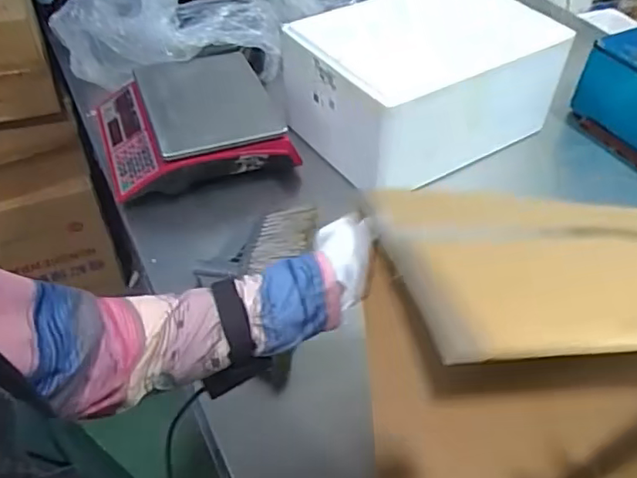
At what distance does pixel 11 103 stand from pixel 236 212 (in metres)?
0.690

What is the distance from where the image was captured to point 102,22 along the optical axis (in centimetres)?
111.3

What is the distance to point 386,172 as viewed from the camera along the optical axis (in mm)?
1015

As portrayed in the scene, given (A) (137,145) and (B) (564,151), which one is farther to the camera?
(B) (564,151)

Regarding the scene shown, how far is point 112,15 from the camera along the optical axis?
110.3 cm

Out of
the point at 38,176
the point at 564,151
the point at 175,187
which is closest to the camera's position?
the point at 175,187

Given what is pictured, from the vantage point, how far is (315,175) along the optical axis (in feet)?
3.621

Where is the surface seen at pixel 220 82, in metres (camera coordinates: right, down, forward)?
(-0.193, -0.310, 1.150)

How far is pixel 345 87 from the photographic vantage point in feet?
3.127

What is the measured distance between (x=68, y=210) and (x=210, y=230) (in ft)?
2.326

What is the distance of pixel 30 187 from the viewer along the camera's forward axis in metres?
1.485

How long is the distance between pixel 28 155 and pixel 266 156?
29.75 inches

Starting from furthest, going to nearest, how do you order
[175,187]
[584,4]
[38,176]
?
[584,4], [38,176], [175,187]

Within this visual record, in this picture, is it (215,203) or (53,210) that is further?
(53,210)

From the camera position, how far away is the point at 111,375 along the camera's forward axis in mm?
431

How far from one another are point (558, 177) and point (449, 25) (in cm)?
37.4

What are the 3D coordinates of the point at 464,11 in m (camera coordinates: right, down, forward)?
(0.290, -0.452, 1.155)

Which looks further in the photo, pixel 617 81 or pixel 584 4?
pixel 584 4

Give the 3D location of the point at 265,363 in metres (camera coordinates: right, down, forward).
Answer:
(-0.051, 0.121, 0.564)

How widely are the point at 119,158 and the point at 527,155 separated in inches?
30.37

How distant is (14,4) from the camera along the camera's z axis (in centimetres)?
128.5

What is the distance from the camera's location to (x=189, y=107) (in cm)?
115.8

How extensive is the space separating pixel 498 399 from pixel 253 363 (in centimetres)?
24.4
